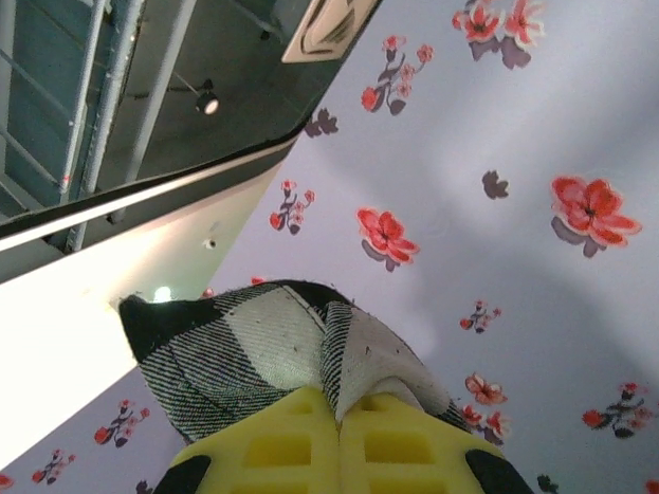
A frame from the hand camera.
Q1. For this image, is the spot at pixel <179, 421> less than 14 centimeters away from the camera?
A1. Yes

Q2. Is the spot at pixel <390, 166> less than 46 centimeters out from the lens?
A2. No

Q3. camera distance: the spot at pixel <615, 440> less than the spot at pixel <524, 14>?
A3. No

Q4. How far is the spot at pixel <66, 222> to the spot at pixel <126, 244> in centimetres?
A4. Around 69.3 centimeters

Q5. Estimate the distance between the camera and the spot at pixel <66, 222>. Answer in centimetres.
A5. Around 219.4 centimeters

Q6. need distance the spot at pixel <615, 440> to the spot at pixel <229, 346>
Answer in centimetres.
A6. Around 74.6 centimeters

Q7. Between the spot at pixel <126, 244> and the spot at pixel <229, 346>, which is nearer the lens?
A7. The spot at pixel <229, 346>

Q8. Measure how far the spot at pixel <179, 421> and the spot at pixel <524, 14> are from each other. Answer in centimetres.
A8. Around 55.6 centimeters

